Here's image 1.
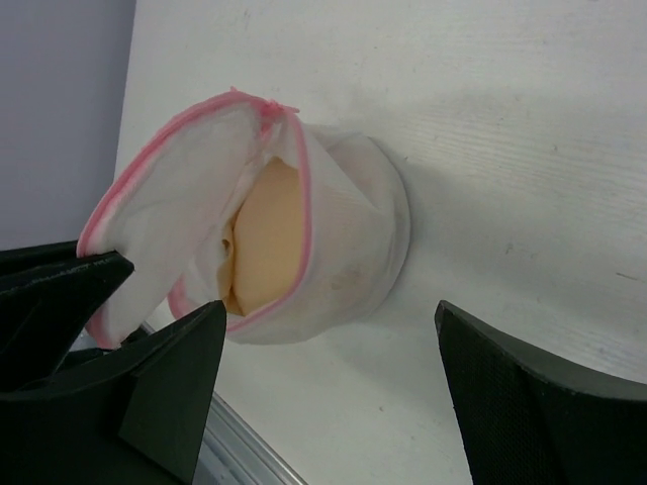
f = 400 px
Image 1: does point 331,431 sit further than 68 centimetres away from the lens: nope
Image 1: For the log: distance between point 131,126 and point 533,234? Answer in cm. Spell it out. sixty centimetres
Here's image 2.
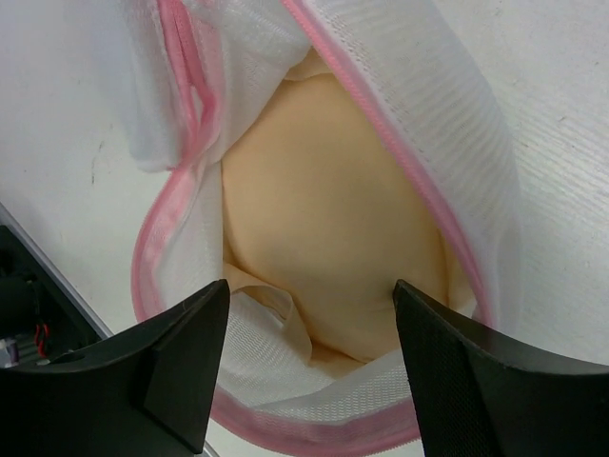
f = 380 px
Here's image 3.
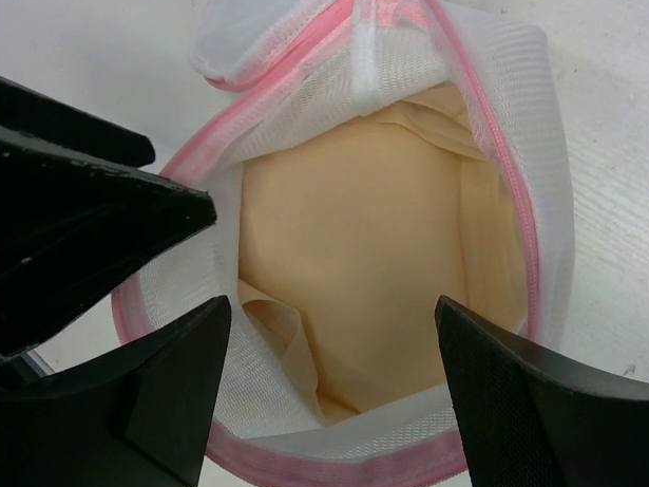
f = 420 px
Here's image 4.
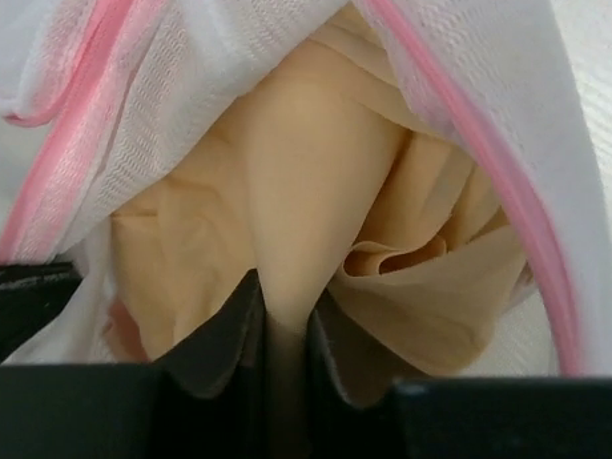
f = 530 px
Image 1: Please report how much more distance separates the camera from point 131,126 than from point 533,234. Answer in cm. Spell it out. thirty-seven centimetres
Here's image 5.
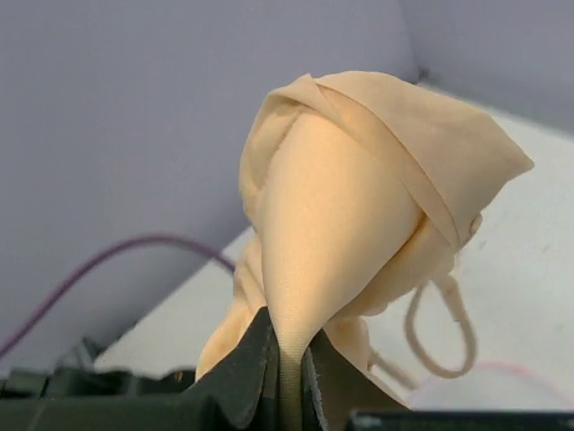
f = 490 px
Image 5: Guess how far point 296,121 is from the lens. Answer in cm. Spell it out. thirteen centimetres
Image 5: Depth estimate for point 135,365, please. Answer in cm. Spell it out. sixty-nine centimetres
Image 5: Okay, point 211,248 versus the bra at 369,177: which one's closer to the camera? the bra at 369,177
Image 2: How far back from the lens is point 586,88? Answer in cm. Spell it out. seventeen centimetres
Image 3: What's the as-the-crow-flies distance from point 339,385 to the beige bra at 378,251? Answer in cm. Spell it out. five centimetres
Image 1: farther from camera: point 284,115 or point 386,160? point 386,160
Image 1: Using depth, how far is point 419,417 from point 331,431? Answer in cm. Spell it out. nine centimetres
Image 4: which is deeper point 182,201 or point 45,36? point 182,201
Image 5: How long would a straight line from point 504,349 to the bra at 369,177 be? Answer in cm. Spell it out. forty-six centimetres
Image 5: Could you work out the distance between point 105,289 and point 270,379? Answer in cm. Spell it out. seventy-one centimetres
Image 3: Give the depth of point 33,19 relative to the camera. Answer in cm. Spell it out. thirty-four centimetres
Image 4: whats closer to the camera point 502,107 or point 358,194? point 502,107
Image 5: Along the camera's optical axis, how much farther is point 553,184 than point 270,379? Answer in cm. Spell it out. fifty-two centimetres
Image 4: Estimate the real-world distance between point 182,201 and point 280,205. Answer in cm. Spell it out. four centimetres
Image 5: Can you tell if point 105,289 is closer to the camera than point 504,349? nope
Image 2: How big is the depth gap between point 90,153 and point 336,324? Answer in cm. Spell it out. eighteen centimetres
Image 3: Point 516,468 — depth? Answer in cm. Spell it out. eight centimetres
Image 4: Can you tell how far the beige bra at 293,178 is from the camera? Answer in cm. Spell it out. twelve centimetres
